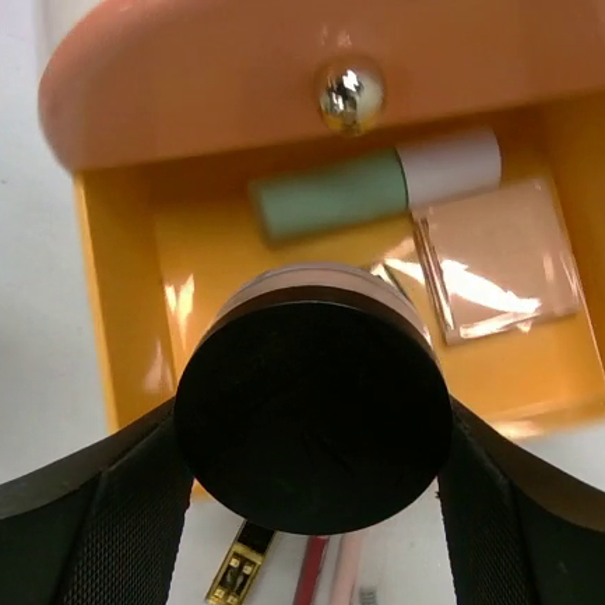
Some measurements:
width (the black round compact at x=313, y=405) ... 6.1 centimetres.
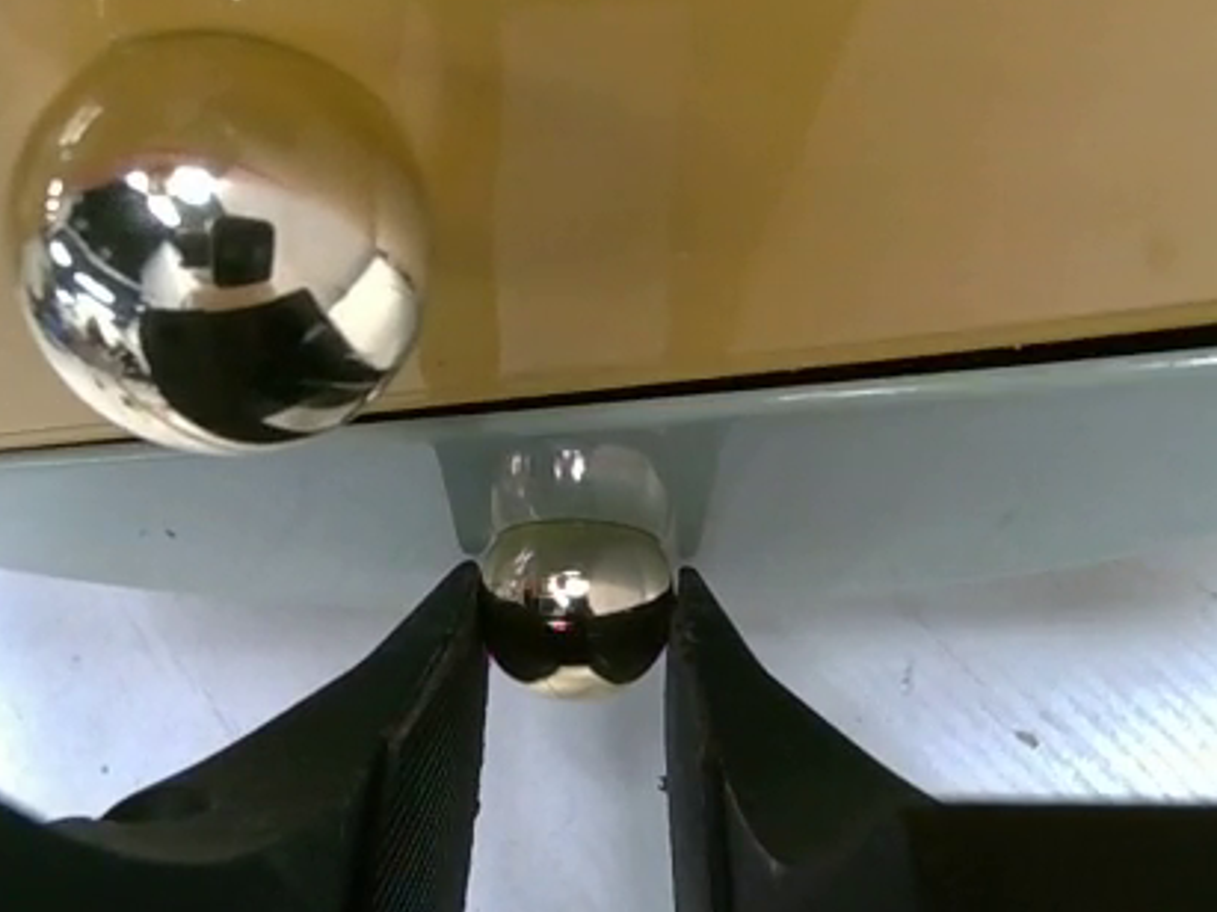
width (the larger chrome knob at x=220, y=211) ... 2.8 centimetres.
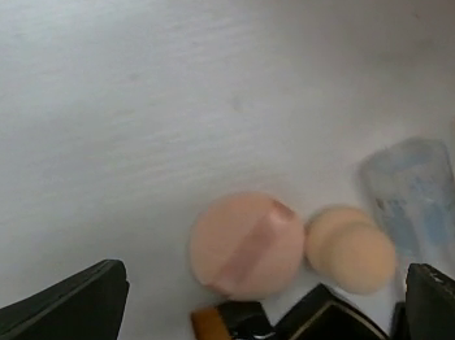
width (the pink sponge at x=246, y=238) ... 5.8 centimetres.
